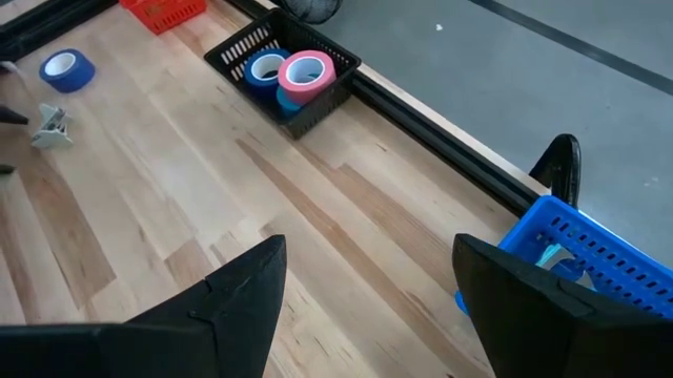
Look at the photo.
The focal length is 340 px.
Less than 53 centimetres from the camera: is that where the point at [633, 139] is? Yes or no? No
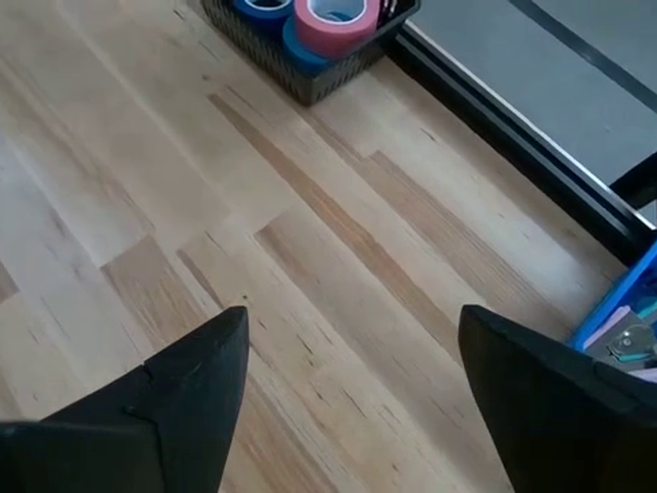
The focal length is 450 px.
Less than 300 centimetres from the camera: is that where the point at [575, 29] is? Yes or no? Yes
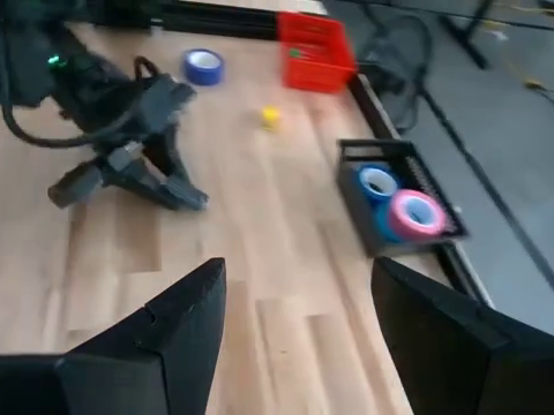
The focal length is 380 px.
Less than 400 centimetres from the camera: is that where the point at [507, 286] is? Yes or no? Yes
